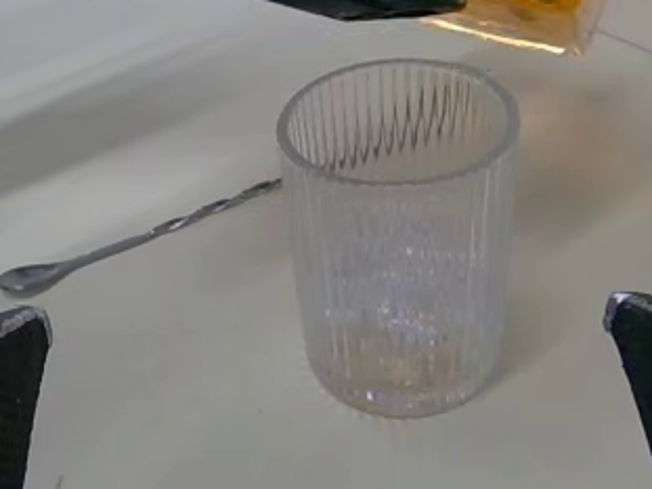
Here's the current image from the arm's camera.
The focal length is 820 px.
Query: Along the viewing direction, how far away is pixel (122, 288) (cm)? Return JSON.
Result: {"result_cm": 32.5}
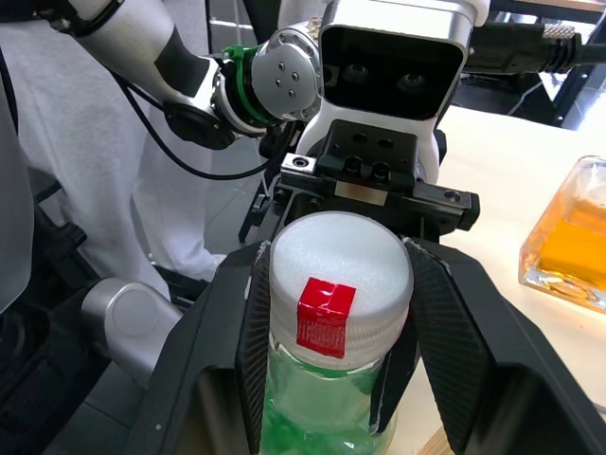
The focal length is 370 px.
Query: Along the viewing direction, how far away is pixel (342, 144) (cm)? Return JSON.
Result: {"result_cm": 14.0}
